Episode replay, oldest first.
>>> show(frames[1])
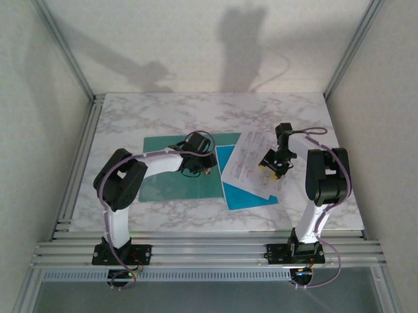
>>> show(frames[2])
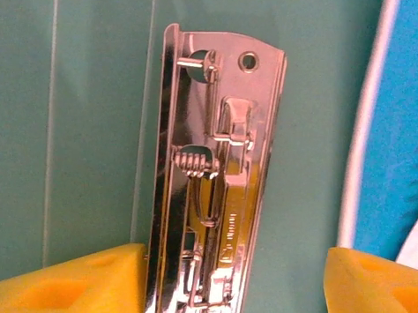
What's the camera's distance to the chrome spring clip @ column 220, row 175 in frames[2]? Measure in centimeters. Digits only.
8.5
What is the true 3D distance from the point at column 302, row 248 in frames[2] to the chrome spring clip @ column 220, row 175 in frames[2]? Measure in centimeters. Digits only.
4.9
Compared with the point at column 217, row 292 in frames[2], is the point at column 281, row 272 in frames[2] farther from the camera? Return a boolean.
True
